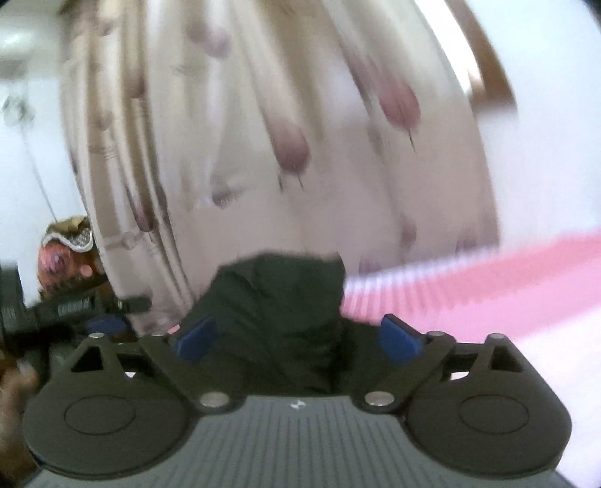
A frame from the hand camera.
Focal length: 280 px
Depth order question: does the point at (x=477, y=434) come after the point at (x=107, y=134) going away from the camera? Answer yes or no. No.
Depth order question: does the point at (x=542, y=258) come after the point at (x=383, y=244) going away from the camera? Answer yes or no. No.
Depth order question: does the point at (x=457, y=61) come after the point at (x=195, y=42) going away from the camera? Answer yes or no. No.
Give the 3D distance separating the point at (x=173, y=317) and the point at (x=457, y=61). The real-world distance between the point at (x=173, y=317) and the point at (x=457, y=61) is approximately 1.236 meters.
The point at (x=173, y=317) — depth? From the lens, the point at (x=173, y=317) is about 1.019 meters away.
